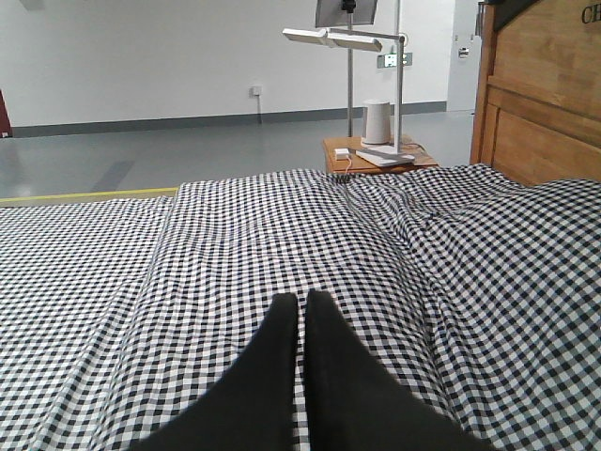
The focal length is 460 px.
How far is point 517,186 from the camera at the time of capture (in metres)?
1.346

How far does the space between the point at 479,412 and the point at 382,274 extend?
0.951ft

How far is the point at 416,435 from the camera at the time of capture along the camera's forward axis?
0.061 metres

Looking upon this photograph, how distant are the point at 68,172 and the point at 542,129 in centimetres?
337.3

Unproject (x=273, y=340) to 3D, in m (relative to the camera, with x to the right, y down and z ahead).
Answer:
(-0.006, 0.025, 0.089)

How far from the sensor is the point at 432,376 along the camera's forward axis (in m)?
0.638

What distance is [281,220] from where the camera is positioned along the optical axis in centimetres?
112.8

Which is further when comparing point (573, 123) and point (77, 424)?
point (573, 123)

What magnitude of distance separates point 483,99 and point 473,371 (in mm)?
1104

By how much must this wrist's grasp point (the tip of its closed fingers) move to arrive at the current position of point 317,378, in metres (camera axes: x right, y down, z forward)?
(0.002, 0.001, -0.033)

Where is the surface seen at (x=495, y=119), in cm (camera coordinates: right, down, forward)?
(61.1, -29.6, 150.4)

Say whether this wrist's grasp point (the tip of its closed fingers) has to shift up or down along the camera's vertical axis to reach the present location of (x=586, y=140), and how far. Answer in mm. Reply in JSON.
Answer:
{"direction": "up", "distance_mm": 190}

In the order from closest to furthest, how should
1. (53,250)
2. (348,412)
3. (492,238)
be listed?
(348,412) → (492,238) → (53,250)

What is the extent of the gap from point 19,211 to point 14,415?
0.979m

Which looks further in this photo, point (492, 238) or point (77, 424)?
point (492, 238)

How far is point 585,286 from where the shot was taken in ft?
2.282

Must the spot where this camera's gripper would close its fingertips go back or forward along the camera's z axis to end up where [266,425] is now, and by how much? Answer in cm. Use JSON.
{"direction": "back", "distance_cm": 5.8}

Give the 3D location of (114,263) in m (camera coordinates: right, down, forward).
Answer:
(-0.464, 0.127, 1.134)

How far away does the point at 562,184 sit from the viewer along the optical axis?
3.126 feet

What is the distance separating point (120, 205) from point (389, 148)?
1041 millimetres

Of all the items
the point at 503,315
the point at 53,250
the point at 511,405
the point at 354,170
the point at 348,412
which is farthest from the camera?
the point at 354,170

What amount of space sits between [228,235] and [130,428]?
22.72 inches

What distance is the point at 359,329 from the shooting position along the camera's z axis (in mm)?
704

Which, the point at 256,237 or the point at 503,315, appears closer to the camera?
the point at 503,315

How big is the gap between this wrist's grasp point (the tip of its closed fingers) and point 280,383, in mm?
46

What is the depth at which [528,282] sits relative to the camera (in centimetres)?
77.2

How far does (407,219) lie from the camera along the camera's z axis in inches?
44.19
